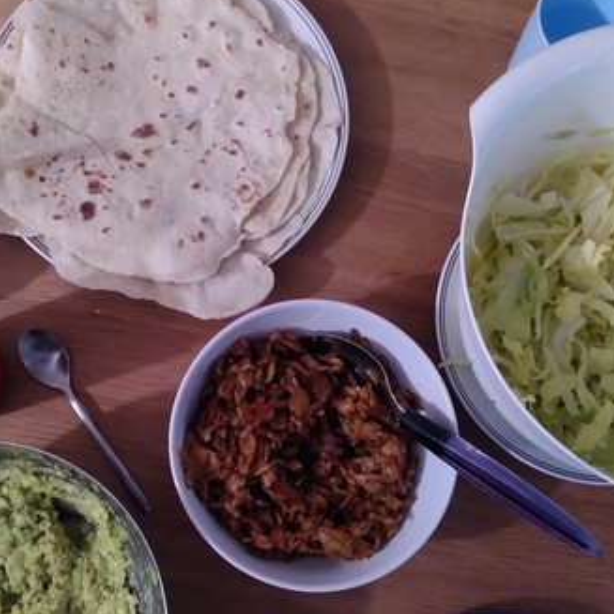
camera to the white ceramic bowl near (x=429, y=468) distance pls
Around 78.2cm.

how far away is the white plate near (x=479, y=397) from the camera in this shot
The camera is 80.6cm from the white plate near (x=479, y=397).

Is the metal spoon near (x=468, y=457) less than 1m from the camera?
yes

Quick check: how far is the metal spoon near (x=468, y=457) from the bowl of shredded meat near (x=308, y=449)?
10.4cm or so.

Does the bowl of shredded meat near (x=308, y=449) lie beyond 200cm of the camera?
no

